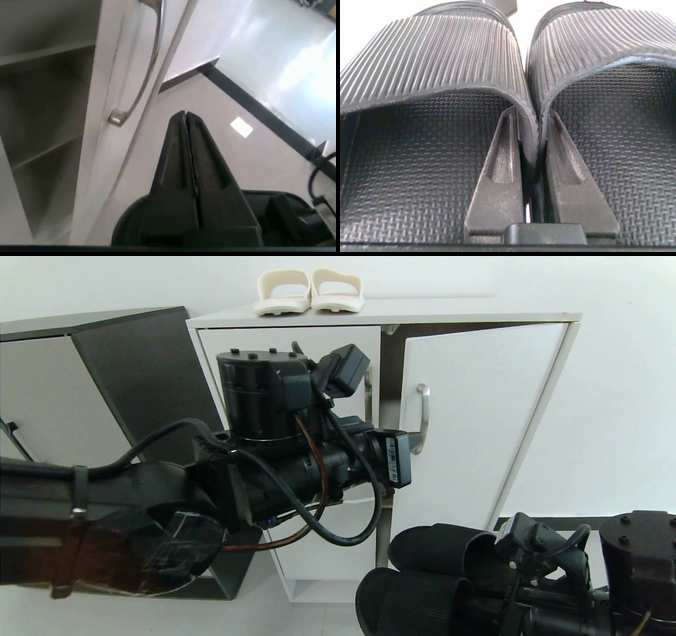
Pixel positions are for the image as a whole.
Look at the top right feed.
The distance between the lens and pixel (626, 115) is 13.0 centimeters.
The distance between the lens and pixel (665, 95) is 13.5 centimeters.
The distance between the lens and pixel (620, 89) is 13.7 centimeters.
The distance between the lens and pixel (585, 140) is 12.2 centimeters.
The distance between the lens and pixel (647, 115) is 13.0 centimeters.
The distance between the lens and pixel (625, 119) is 12.9 centimeters.
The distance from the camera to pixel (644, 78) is 14.0 centimeters.
